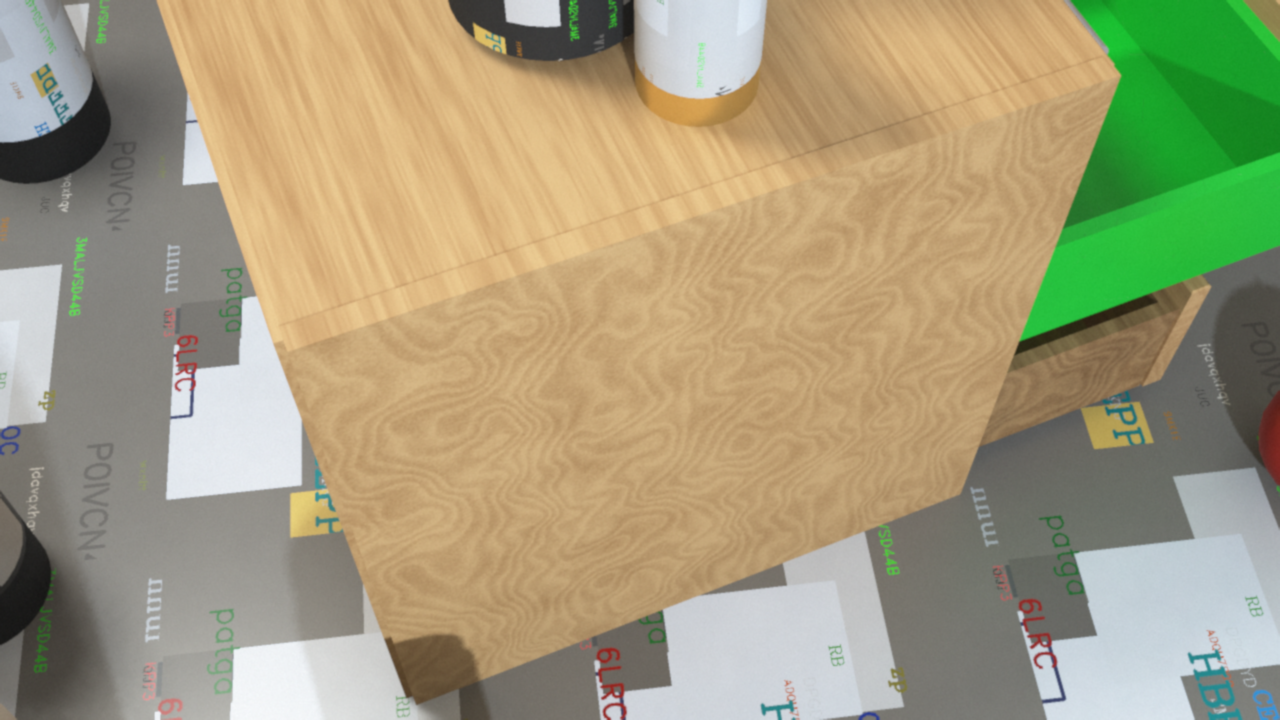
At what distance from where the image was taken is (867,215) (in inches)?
22.14

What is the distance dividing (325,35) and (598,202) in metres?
0.131

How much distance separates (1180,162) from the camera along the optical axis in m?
0.806

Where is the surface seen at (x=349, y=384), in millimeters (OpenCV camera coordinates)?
(-100, 8, 518)

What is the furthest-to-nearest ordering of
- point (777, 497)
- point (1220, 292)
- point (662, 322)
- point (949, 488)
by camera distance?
point (1220, 292) → point (949, 488) → point (777, 497) → point (662, 322)

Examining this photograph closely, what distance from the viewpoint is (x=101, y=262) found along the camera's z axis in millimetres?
920

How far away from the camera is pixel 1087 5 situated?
0.869 meters

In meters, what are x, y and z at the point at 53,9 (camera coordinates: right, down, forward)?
(-0.344, -0.205, 0.883)

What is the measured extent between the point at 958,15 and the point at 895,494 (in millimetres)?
302

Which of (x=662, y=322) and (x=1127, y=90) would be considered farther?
(x=1127, y=90)

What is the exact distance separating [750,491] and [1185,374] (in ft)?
1.022

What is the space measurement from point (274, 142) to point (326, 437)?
0.107 metres

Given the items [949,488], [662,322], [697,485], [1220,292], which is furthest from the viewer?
[1220,292]

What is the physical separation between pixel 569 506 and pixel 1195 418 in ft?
1.324

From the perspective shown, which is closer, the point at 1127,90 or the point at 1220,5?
the point at 1220,5

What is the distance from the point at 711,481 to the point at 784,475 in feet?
0.148

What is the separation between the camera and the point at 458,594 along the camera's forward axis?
684mm

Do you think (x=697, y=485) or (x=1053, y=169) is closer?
(x=1053, y=169)

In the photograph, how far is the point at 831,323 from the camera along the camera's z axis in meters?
0.618

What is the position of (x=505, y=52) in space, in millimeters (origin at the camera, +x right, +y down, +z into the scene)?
(-49, -113, 552)

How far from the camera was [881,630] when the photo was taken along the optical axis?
0.790m

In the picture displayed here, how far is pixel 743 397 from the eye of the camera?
0.640 metres

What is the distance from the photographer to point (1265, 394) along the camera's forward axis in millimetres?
868
